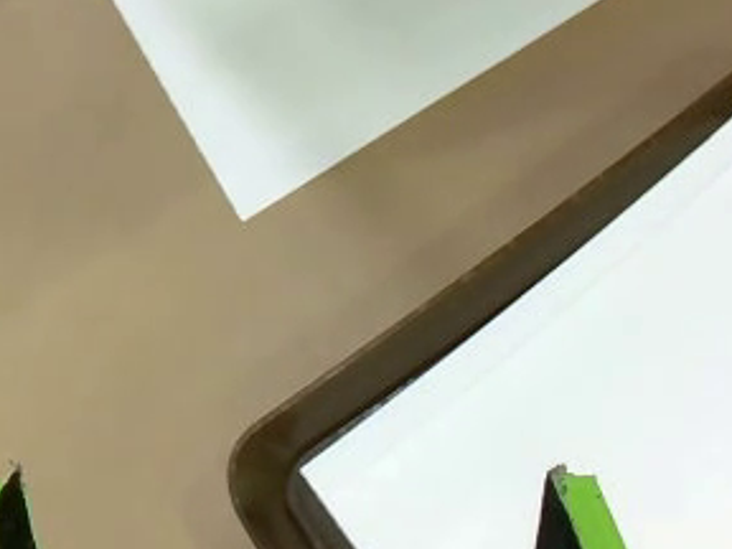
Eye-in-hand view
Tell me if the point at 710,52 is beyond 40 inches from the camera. nope
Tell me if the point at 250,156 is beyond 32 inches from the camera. nope
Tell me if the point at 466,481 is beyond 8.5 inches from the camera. yep
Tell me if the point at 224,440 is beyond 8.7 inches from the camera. yep
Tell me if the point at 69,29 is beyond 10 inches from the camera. yep
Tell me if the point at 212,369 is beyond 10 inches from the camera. yep
